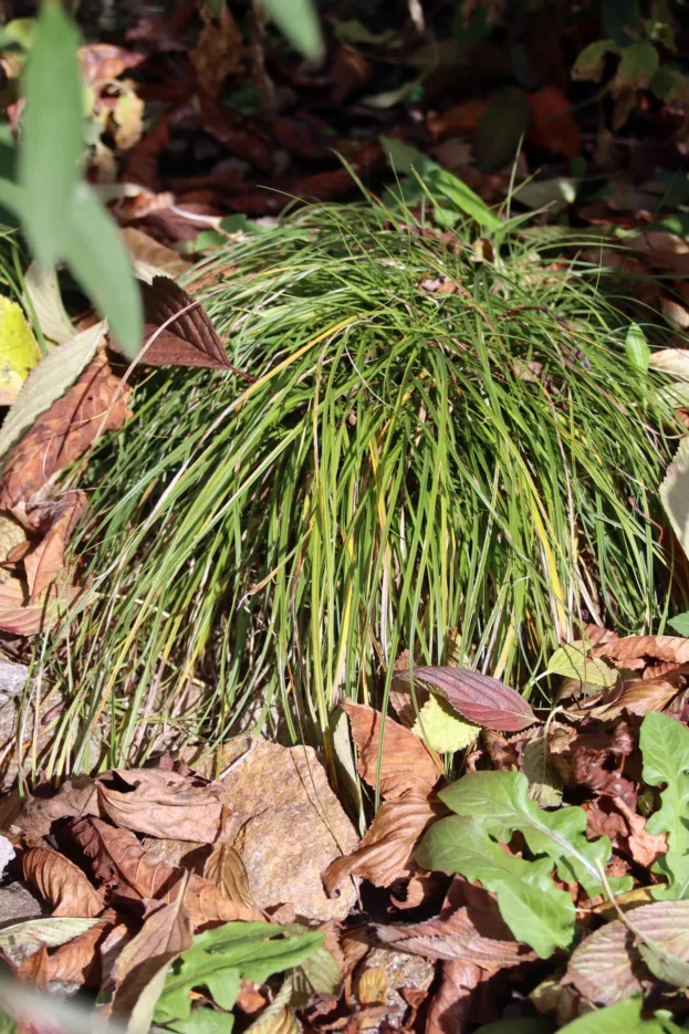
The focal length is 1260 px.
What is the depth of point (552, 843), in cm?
58.8
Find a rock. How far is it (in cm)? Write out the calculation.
Position in the image: (286, 825)
Edges: (251, 741), (324, 920)
Size in pixels = sqrt((324 - 251)^2 + (920 - 741)^2) = 193 px
Actual size ≈ 9.9 cm
Distance from the camera = focal length * actual size / size in pixels = 1260 * 9.9 / 193 = 64.6 cm
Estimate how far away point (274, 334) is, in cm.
79.6
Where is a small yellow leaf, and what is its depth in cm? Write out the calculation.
Position in the image: (444, 727)
Edges: (420, 711), (469, 743)
Size in pixels = sqrt((469 - 420)^2 + (743 - 711)^2) = 59 px
Actual size ≈ 3.0 cm
Distance from the camera = focal length * actual size / size in pixels = 1260 * 3.0 / 59 = 64.1 cm
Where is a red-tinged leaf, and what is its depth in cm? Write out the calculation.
Position in the image: (476, 697)
Edges: (396, 671), (534, 721)
Size in pixels = sqrt((534 - 396)^2 + (721 - 671)^2) = 147 px
Actual size ≈ 7.4 cm
Distance from the camera = focal length * actual size / size in pixels = 1260 * 7.4 / 147 = 63.4 cm
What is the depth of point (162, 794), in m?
0.65
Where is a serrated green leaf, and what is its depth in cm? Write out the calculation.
Position in the image: (534, 825)
Edges: (459, 781), (629, 885)
Size in pixels = sqrt((629 - 459)^2 + (885 - 781)^2) = 199 px
Actual size ≈ 9.4 cm
Distance from the camera = focal length * actual size / size in pixels = 1260 * 9.4 / 199 = 59.5 cm
